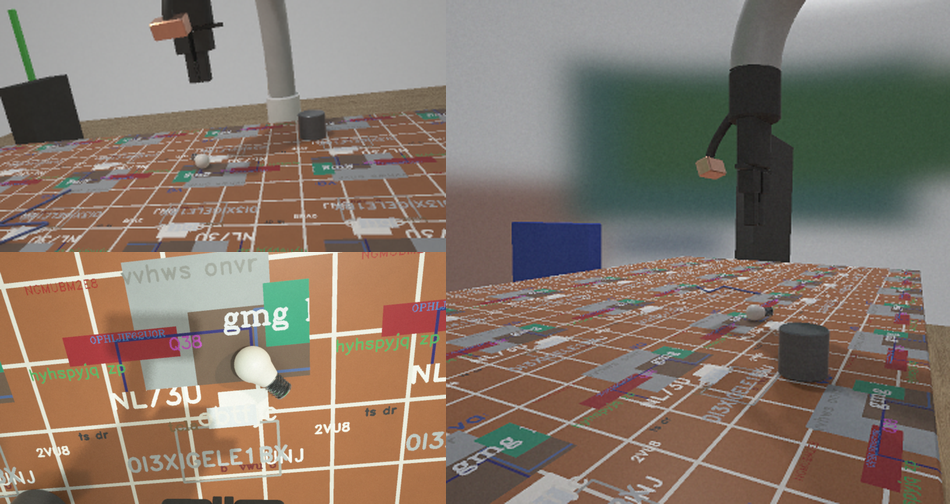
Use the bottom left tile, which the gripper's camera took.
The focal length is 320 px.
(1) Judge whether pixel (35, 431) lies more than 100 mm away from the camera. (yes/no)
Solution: yes
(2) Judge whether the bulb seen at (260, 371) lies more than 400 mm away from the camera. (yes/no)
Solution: no
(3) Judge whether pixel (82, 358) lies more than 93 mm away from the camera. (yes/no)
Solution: yes
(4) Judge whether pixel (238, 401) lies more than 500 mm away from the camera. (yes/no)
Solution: no
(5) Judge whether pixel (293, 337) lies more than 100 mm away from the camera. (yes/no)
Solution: yes
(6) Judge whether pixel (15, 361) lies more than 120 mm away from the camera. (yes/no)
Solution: yes
